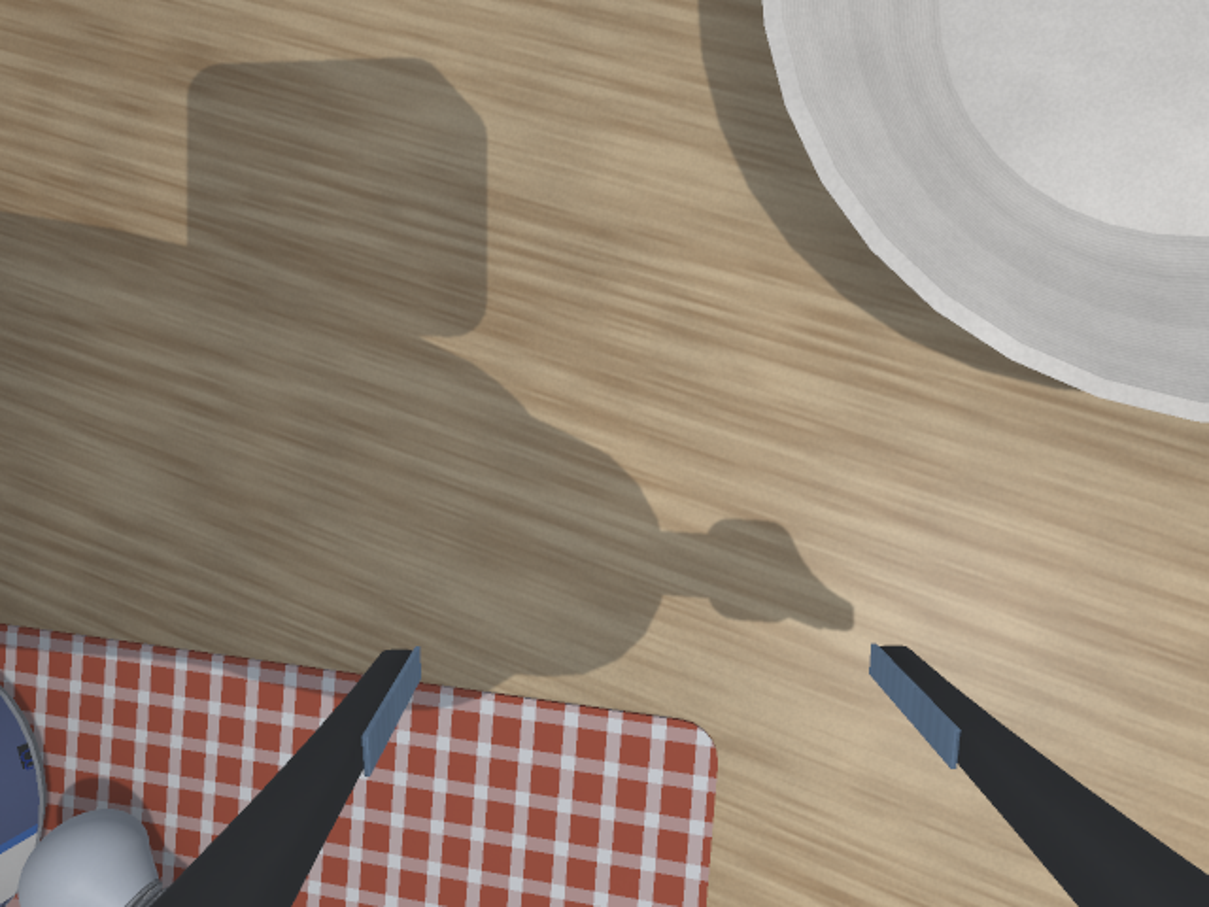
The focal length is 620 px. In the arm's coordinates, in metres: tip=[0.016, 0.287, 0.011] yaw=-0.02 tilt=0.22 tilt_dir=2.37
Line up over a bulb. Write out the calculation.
Bulb: pixel (91, 864)
Going straight down, the gripper lands at: (654, 625)
Gap right in the image ~ -0.119 m
Gap up in the image ~ -0.051 m
Image right, in the arm's axes = (cos(yaw), sin(yaw)) = (cos(-0.02), sin(-0.02)) = (1.000, -0.020)
Image up, in the arm's axes = (-sin(yaw), cos(yaw)) = (0.020, 1.000)
Move = gap right * image right + gap up * image up = -0.119 * (1.000, -0.020) + (-0.051) * (0.020, 1.000) = (-0.120, -0.049) m
Goal = tip + move = (0.016, 0.287) + (-0.120, -0.049) = (-0.104, 0.238) m
Distance to move = sqrt((-0.120)**2 + (-0.049)**2) = 0.130 m
Lined up already (within 0.02 m)? 0.130 >= 0.02, so no
